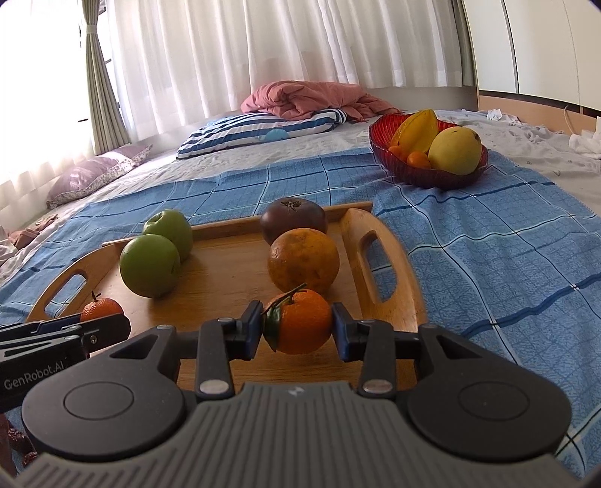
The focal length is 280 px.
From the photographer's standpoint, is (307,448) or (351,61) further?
(351,61)

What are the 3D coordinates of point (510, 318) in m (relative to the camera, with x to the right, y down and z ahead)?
(0.156, 0.058, 0.155)

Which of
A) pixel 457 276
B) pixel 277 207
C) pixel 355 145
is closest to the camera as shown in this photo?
pixel 457 276

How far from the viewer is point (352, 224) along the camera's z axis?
28.2 centimetres

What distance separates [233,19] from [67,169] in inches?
49.86

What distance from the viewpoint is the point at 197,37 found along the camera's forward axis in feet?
4.181

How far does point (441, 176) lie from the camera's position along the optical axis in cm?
36.5

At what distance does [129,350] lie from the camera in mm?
70

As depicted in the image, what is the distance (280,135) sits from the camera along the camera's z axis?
1009mm

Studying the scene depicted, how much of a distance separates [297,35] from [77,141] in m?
1.442

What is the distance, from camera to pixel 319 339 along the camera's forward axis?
121 mm

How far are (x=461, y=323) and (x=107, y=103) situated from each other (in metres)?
1.916

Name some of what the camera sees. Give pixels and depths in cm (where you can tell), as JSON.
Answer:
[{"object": "red glass bowl", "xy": [420, 172]}, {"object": "apples", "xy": [150, 264], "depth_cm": 21.9}, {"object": "purple fruit", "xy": [293, 220], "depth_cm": 25.4}, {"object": "leafy mandarin", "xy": [300, 323], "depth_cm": 12.0}, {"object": "blue checked blanket", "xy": [488, 244], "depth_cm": 23.3}, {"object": "orange", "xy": [303, 261], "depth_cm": 19.1}]

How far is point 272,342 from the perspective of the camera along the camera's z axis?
121mm

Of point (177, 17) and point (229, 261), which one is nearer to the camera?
point (229, 261)

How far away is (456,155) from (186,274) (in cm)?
38.9

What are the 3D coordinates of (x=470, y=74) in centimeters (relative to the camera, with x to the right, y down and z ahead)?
(106.5, -100.8, 125.9)

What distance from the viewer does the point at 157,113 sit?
1.485m
